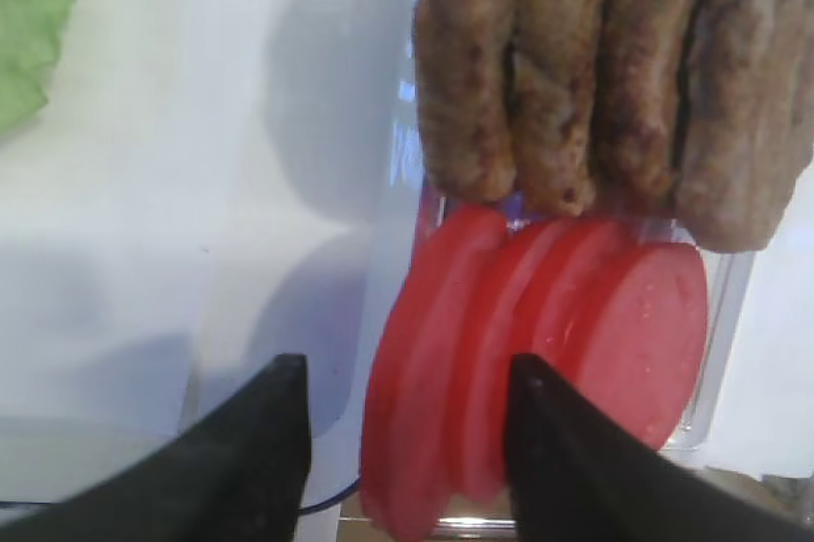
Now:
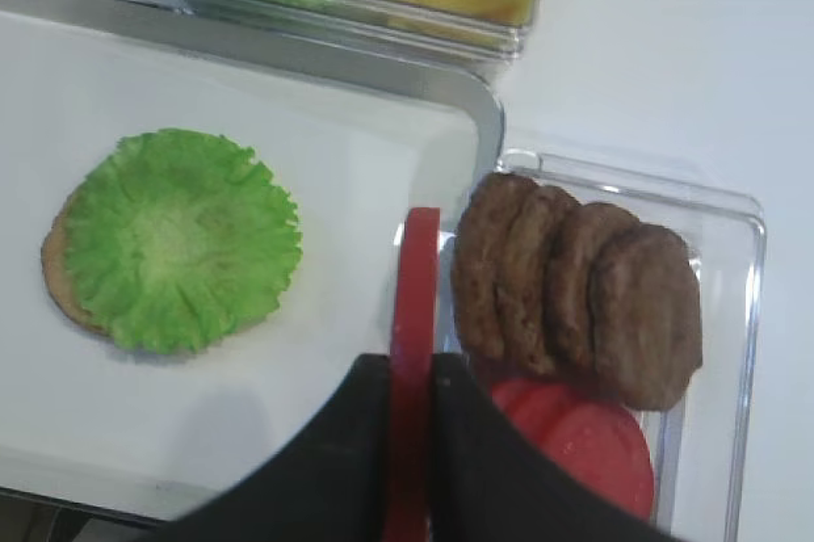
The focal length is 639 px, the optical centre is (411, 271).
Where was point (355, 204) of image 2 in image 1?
out of view
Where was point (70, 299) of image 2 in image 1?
out of view
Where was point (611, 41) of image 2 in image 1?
out of view
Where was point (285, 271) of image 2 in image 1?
[48, 22]
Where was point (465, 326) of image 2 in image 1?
[446, 147]
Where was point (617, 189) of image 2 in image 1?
out of view
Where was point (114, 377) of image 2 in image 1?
out of view
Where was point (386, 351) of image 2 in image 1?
[289, 168]
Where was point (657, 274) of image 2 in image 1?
[795, 7]
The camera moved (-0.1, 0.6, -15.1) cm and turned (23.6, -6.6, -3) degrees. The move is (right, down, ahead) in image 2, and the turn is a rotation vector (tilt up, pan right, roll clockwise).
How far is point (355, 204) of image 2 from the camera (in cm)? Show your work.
In image 1: out of view, so can't triangulate
Estimated depth ≈ 35.6 cm
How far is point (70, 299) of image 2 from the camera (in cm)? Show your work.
In image 1: out of view, so can't triangulate
Estimated depth ≈ 31.8 cm
